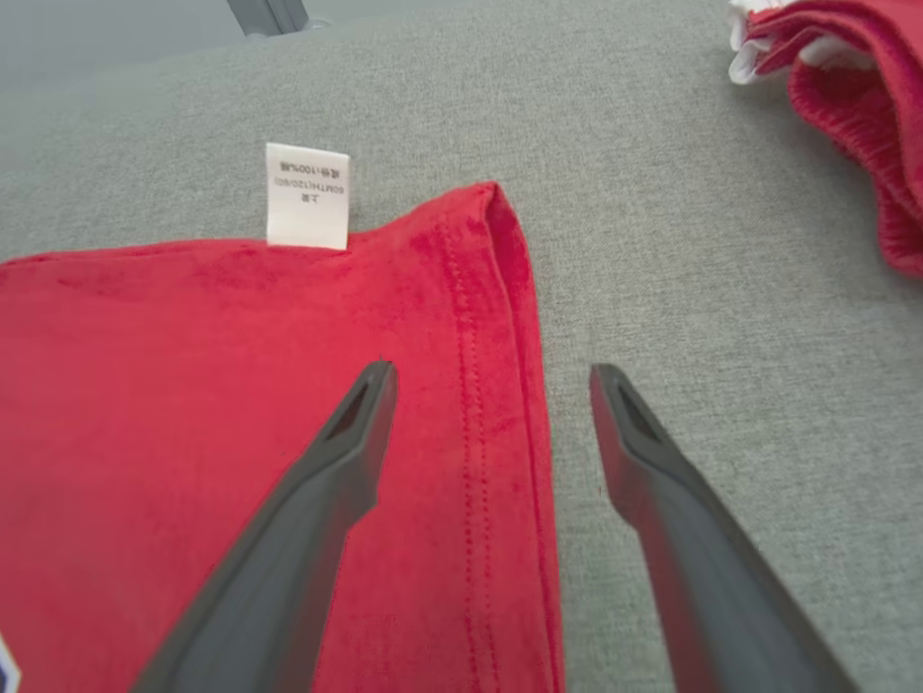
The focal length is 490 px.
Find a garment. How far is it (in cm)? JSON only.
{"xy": [94, 392], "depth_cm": 15.2}
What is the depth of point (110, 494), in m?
0.14
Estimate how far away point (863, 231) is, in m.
0.15
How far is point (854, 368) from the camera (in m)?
0.13
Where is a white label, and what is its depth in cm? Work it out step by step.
Position in the image: (309, 185)
Opposite edges: (306, 246), (307, 149)
Span in the image = √((307 - 306)² + (246 - 149)²) = 97 px
Real span ≈ 3.1 cm
Distance = focal length · real span / span in the image = 490 · 3.1 / 97 = 15.7 cm
